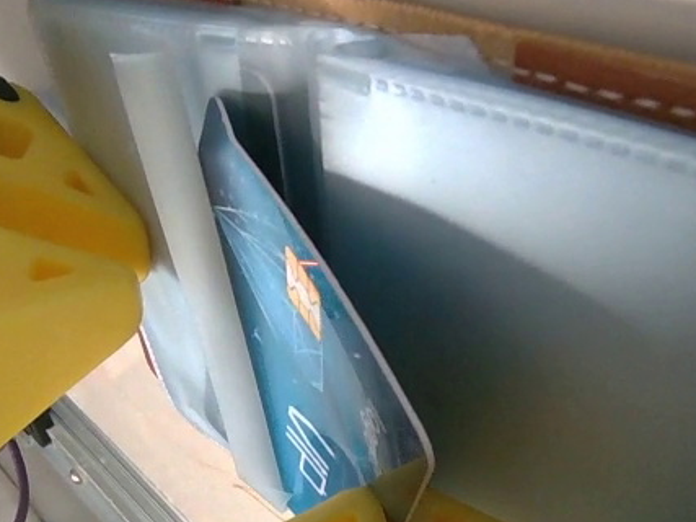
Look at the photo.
State how much farther from the camera pixel (155, 304) is than pixel (331, 364).
a: 1.0 inches
b: 1.9 inches
Answer: b
State how much farther from the camera pixel (207, 338) is than pixel (607, 477).
a: 2.6 inches
b: 1.3 inches
c: 0.7 inches
Answer: b
State how much farther from the camera pixel (48, 354) is than pixel (361, 421).
a: 0.9 inches
b: 3.3 inches
c: 1.7 inches
Answer: a
Estimate the camera's range to pixel (62, 302).
a: 2.1 inches
b: 3.9 inches
Answer: b
How far is pixel (155, 304) away from pixel (48, 354)?
a: 0.6 inches
b: 1.2 inches
c: 2.3 inches
d: 0.3 inches
Answer: b
